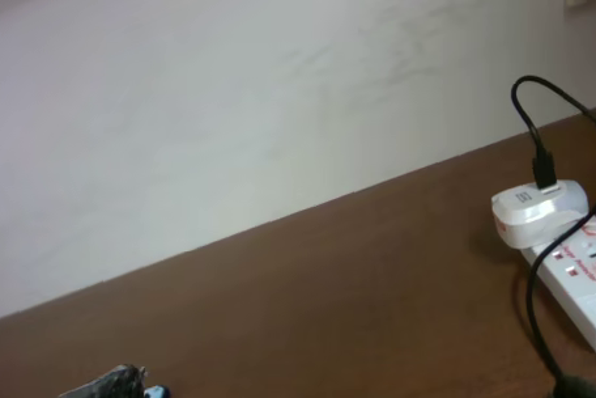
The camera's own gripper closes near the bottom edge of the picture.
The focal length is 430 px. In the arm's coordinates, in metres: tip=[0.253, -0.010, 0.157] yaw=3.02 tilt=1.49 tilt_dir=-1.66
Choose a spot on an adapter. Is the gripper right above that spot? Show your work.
Adapter: at (537, 210)
Where the gripper would land: below the image
Error right in the image ≈ 0.113 m
Error up in the image ≈ 0.236 m
Image right, in the arm's axes = (cos(yaw), sin(yaw)) = (cos(3.02), sin(3.02)) = (-0.993, 0.121)
Image up, in the arm's axes = (-sin(yaw), cos(yaw)) = (-0.121, -0.993)
Move = error right × image right + error up × image up = 0.113 × (-0.993, 0.121) + 0.236 × (-0.121, -0.993) = (-0.141, -0.221) m
Target = tip + move = (0.253, -0.010) + (-0.141, -0.221) = (0.112, -0.231) m
Distance to move = √((-0.141)² + (-0.221)²) = 0.262 m
Lined up (within 0.02 m)? 0.262 ≥ 0.02, so no
